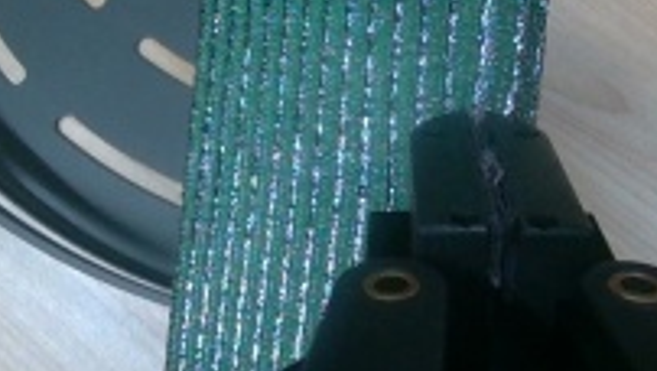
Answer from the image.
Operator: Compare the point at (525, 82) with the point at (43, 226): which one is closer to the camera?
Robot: The point at (525, 82).
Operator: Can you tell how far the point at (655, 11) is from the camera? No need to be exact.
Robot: Approx. 25 cm.
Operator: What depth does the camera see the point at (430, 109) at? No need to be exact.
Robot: Approx. 12 cm.
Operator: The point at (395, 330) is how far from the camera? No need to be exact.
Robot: Approx. 7 cm.
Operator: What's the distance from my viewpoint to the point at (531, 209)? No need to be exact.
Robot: Approx. 8 cm.
